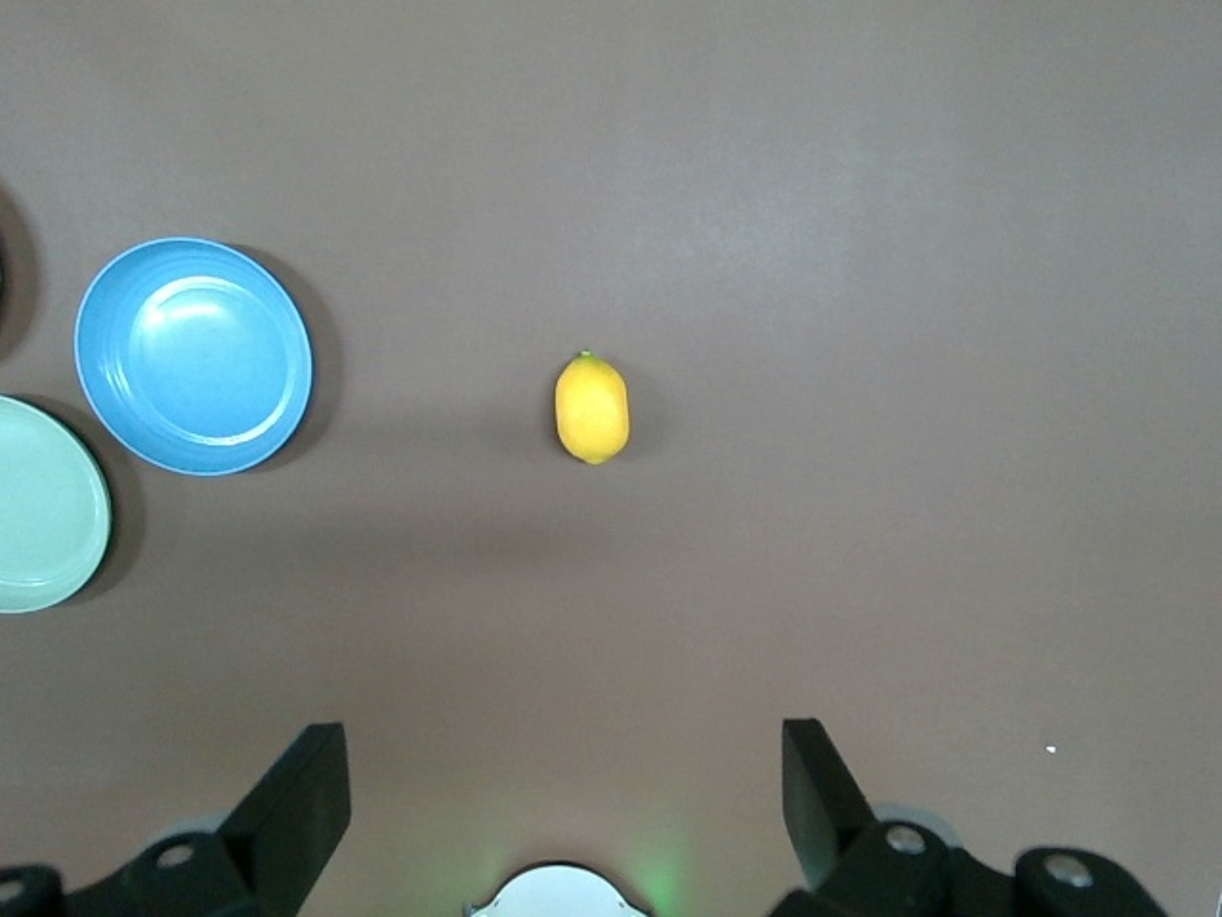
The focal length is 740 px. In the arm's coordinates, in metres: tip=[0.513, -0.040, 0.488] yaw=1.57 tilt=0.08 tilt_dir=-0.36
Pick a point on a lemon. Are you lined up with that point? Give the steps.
Lemon: at (592, 392)
Going straight down, the gripper lands at: (612, 431)
Offset right in the image ≈ -0.015 m
Offset up in the image ≈ 0.032 m
Image right, in the arm's axes = (cos(yaw), sin(yaw)) = (cos(1.57), sin(1.57)) = (0.001, 1.000)
Image up, in the arm's axes = (-sin(yaw), cos(yaw)) = (-1.000, 0.001)
Move = offset right × image right + offset up × image up = -0.015 × (0.001, 1.000) + 0.032 × (-1.000, 0.001) = (-0.032, -0.015) m
New position = tip + move = (0.513, -0.040) + (-0.032, -0.015) = (0.481, -0.055) m
Length of the move = √((-0.032)² + (-0.015)²) = 0.035 m
Lined up (within 0.02 m)? 0.035 ≥ 0.02, so no
